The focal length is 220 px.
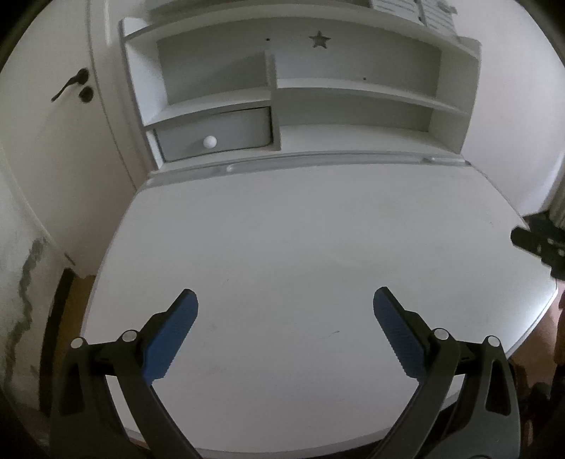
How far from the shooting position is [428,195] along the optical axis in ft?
1.045

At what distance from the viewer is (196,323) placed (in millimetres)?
186

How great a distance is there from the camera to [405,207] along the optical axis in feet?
0.974

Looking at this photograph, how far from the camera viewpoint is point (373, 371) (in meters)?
0.149

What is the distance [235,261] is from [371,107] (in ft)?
1.770

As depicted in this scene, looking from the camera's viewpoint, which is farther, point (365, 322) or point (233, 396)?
point (365, 322)

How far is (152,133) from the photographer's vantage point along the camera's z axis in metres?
0.350

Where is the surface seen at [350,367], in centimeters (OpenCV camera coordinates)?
(5.8, 11.9, 15.5)

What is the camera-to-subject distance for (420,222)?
273mm

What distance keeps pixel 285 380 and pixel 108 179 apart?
79.1cm

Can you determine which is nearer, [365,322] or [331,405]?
[331,405]

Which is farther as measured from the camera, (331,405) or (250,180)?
(250,180)

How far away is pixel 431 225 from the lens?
26.9cm

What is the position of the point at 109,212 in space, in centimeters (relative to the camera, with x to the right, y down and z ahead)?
(-67.0, -6.8, 64.6)

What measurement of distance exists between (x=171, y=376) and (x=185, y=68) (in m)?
0.575

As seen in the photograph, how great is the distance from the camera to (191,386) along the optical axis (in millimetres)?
142

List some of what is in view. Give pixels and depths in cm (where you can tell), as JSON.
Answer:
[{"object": "white knob", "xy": [210, 142], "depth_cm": 38.3}, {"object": "star cutout", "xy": [319, 40]}, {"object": "black handle", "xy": [82, 76]}]

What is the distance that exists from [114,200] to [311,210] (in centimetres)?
73.9
